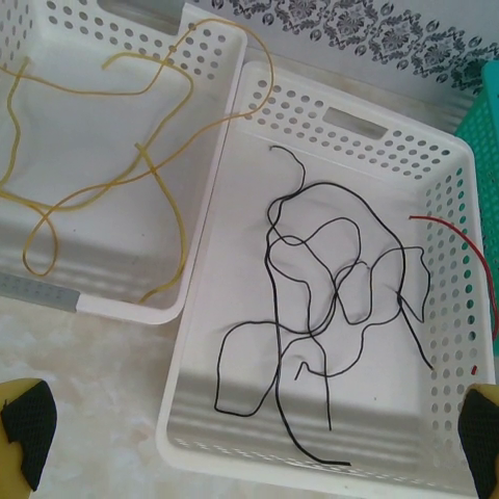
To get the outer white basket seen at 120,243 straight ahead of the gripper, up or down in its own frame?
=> down
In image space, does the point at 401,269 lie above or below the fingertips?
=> Above.
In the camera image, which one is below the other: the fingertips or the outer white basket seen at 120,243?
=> The fingertips.
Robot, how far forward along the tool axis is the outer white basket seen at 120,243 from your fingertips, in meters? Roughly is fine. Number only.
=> 0.25
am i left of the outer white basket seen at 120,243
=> No.
